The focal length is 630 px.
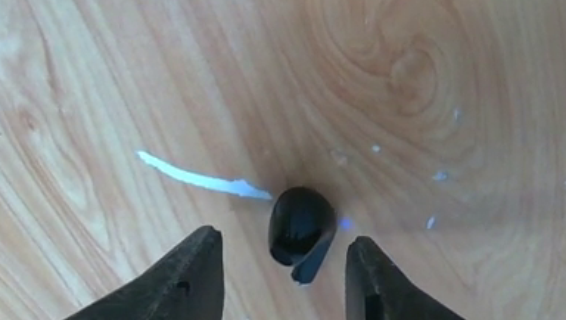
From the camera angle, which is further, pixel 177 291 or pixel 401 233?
pixel 401 233

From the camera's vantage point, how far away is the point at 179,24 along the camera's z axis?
0.13 m

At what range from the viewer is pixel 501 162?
0.453ft

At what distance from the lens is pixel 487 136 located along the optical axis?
13.5 cm

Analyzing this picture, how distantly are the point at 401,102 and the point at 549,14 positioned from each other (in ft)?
0.11

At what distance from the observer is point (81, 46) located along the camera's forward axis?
14.1 cm

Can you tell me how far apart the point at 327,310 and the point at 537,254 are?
0.06 metres

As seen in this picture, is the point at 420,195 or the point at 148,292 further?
the point at 420,195

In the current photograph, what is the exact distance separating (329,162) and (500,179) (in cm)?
3.9

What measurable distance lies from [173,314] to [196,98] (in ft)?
0.20

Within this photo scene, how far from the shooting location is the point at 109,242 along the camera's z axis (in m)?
0.17

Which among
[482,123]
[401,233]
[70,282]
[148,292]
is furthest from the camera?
[70,282]

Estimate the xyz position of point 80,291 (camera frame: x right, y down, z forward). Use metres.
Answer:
(-0.060, 0.039, 0.191)

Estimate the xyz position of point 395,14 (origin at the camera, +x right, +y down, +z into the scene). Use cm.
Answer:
(2.2, -2.8, 12.3)

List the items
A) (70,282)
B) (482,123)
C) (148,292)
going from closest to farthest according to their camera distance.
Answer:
(148,292) → (482,123) → (70,282)

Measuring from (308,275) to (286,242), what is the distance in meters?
0.02

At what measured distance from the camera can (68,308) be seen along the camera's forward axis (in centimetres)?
19.6

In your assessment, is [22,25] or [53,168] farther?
[53,168]

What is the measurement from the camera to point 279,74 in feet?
0.44

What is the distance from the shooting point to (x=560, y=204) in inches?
5.57

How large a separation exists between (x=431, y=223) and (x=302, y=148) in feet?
0.12

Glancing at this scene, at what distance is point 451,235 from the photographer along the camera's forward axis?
153 mm

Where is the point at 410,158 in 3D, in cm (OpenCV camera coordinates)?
(2.9, 0.0, 14.2)
